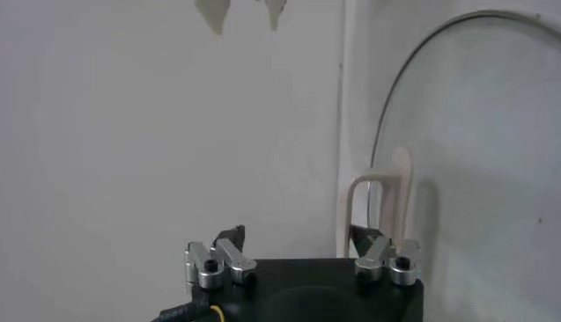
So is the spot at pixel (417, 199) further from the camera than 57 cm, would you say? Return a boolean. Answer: False
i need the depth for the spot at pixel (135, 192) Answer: 61.0 cm
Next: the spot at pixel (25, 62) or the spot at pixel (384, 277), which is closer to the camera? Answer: The spot at pixel (384, 277)
